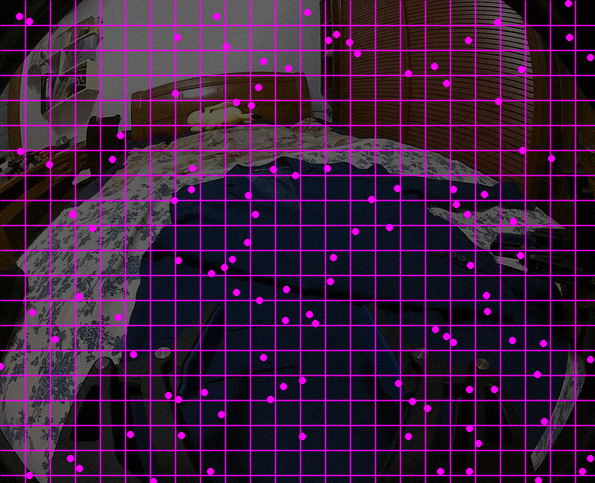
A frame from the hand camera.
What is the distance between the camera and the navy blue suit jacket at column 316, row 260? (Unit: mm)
241
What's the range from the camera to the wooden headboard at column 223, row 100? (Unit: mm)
1371
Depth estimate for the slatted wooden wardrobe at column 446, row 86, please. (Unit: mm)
584
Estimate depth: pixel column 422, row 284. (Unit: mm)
195
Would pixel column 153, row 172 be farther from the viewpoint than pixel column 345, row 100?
No
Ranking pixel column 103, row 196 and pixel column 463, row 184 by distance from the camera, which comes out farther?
pixel column 103, row 196
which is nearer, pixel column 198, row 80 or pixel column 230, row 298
pixel column 230, row 298
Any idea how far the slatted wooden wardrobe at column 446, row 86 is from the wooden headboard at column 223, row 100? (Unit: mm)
1443
